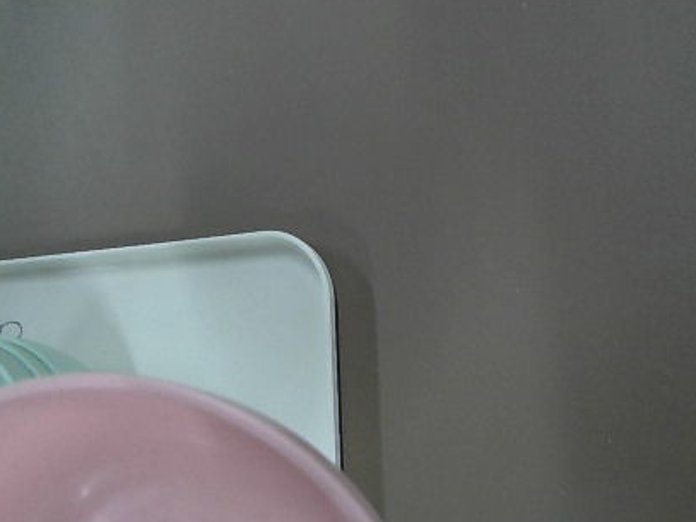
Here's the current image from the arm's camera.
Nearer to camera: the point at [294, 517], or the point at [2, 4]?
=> The point at [294, 517].
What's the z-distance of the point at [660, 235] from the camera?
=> 0.312m.
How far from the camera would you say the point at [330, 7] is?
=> 0.390m.
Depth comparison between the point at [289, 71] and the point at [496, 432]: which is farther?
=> The point at [289, 71].
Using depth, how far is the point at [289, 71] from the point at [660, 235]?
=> 0.195m.
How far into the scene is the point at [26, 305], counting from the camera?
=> 0.472m.
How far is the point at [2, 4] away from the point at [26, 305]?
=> 0.189m.
